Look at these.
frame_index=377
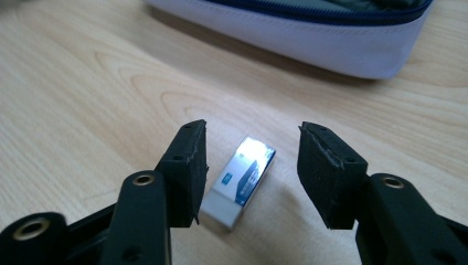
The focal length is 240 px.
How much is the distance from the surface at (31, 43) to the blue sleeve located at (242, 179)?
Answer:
roughly 21.4 centimeters
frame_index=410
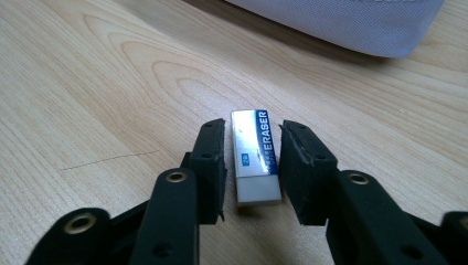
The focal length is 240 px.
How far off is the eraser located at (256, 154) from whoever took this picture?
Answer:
roughly 8.8 centimeters
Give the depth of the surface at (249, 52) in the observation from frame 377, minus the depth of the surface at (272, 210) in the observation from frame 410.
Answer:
7.8 centimeters
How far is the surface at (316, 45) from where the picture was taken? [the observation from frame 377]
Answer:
roughly 13.1 centimeters
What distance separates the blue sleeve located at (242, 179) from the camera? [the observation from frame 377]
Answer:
roughly 11.0 centimeters
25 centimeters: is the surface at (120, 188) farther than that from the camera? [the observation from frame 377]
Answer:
no
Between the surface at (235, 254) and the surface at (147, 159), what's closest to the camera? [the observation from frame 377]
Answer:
the surface at (235, 254)
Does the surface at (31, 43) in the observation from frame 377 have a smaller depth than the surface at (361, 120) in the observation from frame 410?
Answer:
no
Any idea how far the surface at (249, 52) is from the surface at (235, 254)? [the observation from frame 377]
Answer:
roughly 13.6 centimeters
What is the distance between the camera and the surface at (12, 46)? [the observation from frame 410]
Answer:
roughly 15.4 centimeters
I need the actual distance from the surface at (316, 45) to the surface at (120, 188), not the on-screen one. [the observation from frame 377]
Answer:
roughly 12.9 centimeters
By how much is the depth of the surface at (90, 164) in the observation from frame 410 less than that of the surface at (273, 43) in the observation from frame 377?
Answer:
3.0 centimeters
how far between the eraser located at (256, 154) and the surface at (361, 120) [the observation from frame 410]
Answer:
roughly 6.9 centimeters
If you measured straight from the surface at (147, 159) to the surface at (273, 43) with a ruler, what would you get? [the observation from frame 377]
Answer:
roughly 9.8 centimeters
